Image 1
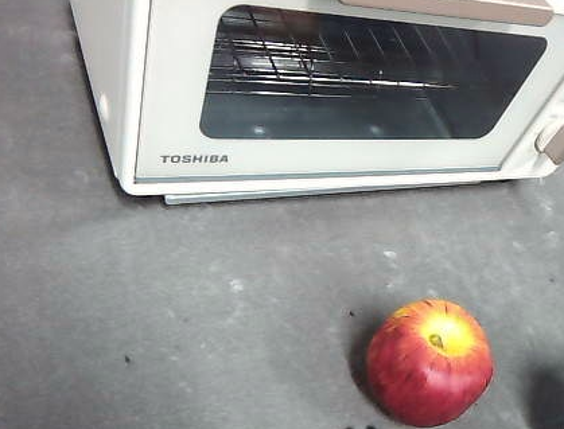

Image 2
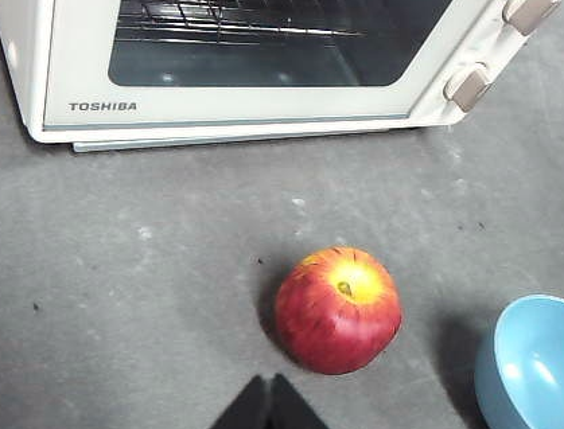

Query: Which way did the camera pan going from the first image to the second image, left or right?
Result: right
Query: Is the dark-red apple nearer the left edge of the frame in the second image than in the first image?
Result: yes
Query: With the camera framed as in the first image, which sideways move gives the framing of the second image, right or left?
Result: right
